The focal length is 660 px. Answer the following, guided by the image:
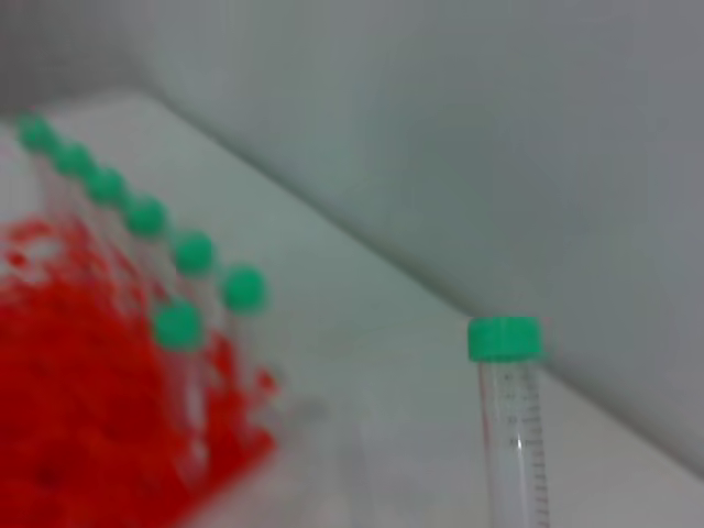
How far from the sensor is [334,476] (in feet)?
1.321

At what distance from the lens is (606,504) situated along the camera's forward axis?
41.4cm

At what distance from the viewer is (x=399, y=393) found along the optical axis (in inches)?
18.36

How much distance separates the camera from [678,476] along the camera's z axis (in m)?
0.440

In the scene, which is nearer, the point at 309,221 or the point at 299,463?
the point at 299,463

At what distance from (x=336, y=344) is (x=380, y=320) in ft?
0.158

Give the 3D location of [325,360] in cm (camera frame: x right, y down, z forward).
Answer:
(-2.5, 6.9, 48.4)

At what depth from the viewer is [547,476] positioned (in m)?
0.425

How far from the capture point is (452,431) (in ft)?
1.457

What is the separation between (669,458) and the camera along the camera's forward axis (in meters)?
0.453

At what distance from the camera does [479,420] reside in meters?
0.454

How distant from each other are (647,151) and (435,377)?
0.681 feet

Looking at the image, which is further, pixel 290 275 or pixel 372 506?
pixel 290 275

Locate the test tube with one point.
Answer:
[513,430]

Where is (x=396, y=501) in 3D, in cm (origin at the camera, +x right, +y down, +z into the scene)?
(2.2, 13.9, 39.5)

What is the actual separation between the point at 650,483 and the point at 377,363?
19.5 centimetres

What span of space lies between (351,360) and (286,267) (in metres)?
0.122
